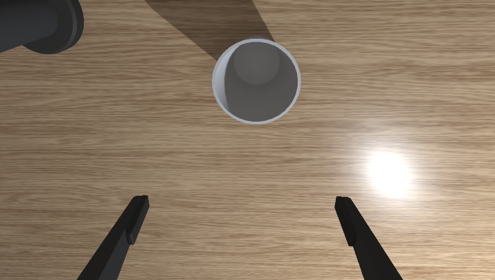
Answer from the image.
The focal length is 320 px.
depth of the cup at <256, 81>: 16.1 in
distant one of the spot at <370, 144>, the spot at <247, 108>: the spot at <370, 144>
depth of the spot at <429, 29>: 14.9 in
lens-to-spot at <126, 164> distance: 18.9 in
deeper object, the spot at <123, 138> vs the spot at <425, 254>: the spot at <425, 254>
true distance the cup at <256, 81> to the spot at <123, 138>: 8.1 in
